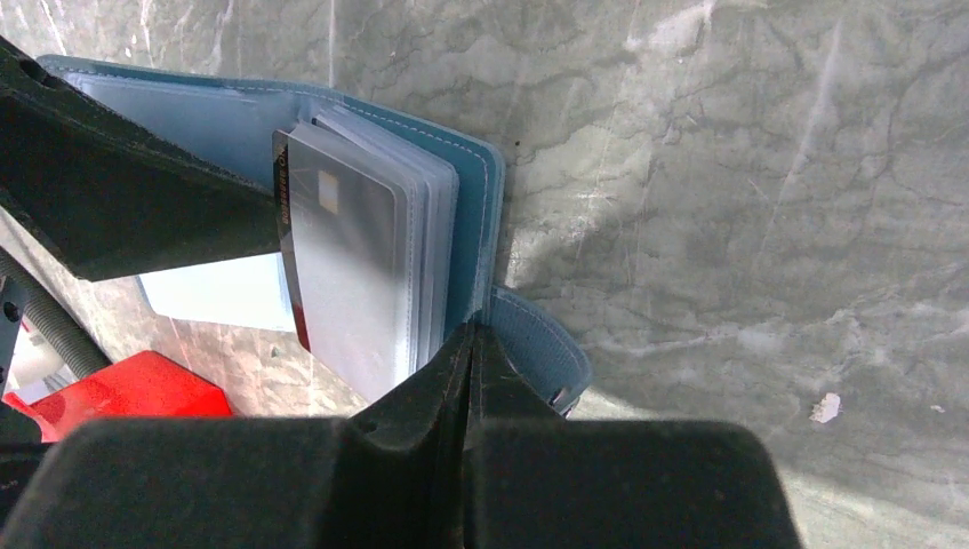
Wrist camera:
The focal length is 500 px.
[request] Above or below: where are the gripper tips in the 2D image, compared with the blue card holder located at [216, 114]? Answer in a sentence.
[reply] In the 2D image, the gripper tips are below the blue card holder located at [216, 114].
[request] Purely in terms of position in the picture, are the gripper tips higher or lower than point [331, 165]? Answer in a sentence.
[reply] In the picture, the gripper tips appear lower than point [331, 165].
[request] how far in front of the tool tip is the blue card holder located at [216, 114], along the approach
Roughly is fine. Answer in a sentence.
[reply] Along the gripper's pointing direction, the blue card holder located at [216, 114] lies ahead of the fingertips by 6 centimetres.
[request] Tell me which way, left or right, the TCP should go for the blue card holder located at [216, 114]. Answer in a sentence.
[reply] In the photo, the blue card holder located at [216, 114] is found to the left of the gripper.
